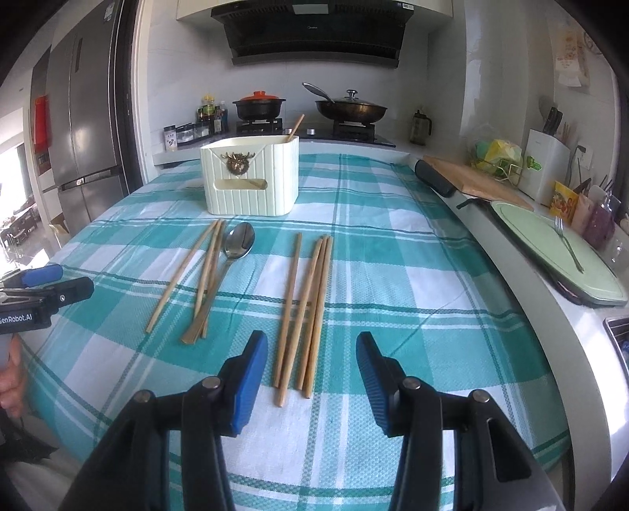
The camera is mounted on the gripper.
Q: Estimate depth: the spot at pixel [308, 466].
[1] 39.7 cm
[2] 26.7 cm
[3] 12.0 cm
[4] 17.9 cm
A: 3
Q: I need to know which of the spot at pixel [219, 419] and the spot at pixel [191, 355] is farther from the camera.
[1] the spot at pixel [219, 419]
[2] the spot at pixel [191, 355]
A: 2
Q: Camera-to-spot at pixel [124, 173] range?
[1] 138.3 cm
[2] 76.7 cm
A: 2
Q: Is the spot at pixel [399, 386] nearer to the camera than the spot at pixel [231, 111], or the other way round?
[1] the spot at pixel [399, 386]
[2] the spot at pixel [231, 111]
A: 1
Q: I want to know how far the spot at pixel [228, 227] is from the camera.
[1] 25.9 cm
[2] 36.8 cm
[3] 18.2 cm
[4] 52.4 cm
A: 2
Q: How far off is the spot at pixel [308, 466] from the spot at pixel [191, 355]?
[1] 34.8 cm
[2] 21.6 cm
[3] 13.4 cm
[4] 56.1 cm
A: 3
